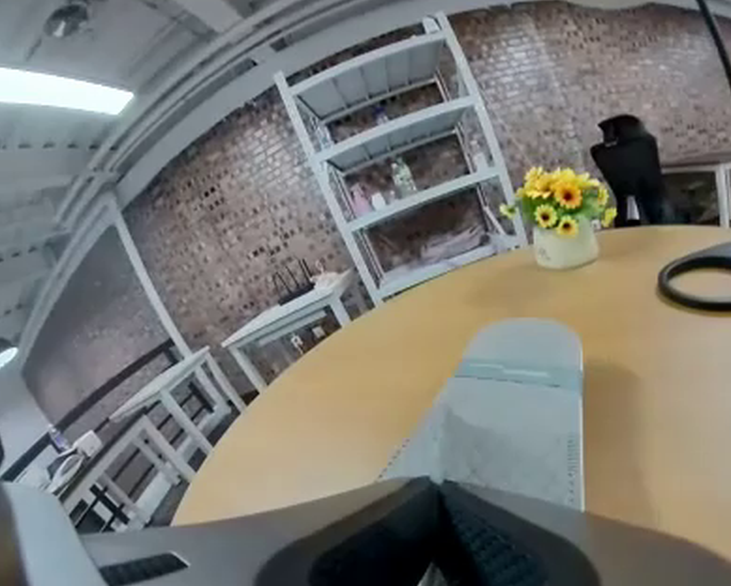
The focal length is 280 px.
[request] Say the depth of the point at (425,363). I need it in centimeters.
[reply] ~36.5 cm
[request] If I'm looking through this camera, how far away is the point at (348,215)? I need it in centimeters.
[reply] ~226.2 cm
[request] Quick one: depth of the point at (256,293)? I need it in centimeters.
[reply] ~266.9 cm
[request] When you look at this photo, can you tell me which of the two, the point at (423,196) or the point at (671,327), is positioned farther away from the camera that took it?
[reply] The point at (423,196)
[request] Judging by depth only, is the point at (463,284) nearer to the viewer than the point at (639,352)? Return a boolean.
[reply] False
